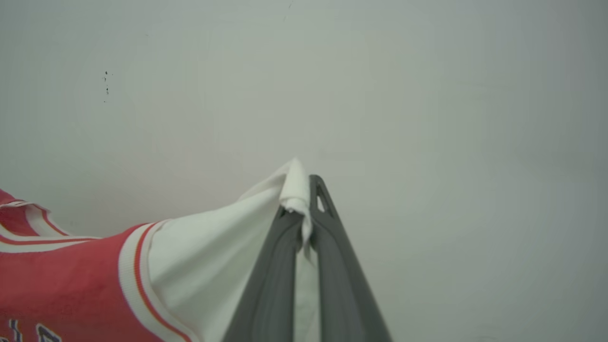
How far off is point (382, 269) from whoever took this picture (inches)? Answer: Its depth is about 15.3in.
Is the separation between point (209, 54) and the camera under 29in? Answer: Yes.
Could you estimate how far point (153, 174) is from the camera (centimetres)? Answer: I'd say 37.5cm.
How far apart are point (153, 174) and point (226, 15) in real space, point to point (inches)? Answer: Looks like 10.7in.
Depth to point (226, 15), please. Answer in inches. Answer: 13.1in from the camera.
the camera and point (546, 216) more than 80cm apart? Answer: No.
